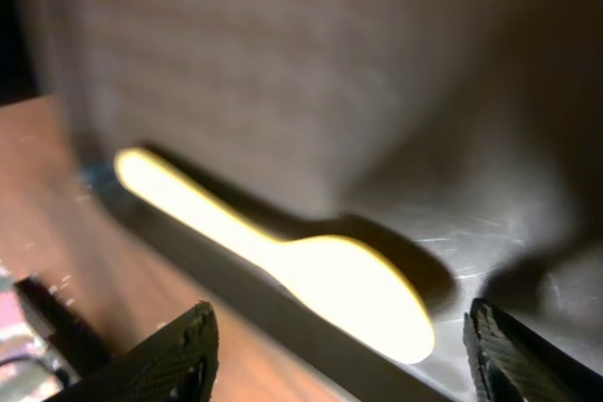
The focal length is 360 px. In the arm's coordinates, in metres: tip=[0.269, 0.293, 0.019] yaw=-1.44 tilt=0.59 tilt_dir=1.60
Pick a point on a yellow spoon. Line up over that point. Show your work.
Yellow spoon: at (334, 273)
Spot straight below the gripper: (365, 299)
Error right in the picture ≈ -0.011 m
Error up in the picture ≈ 0.007 m
Picture right, in the arm's axes = (cos(yaw), sin(yaw)) = (cos(-1.44), sin(-1.44)) = (0.130, -0.991)
Picture up, in the arm's axes = (-sin(yaw), cos(yaw)) = (0.991, 0.130)
Move = error right × picture right + error up × picture up = -0.011 × (0.130, -0.991) + 0.007 × (0.991, 0.130) = (0.006, 0.012) m
Goal = tip + move = (0.269, 0.293) + (0.006, 0.012) = (0.275, 0.305) m
Length of the move = √(0.006² + 0.012²) = 0.013 m
Already lined up (within 0.02 m)? 0.013 < 0.02, so yes
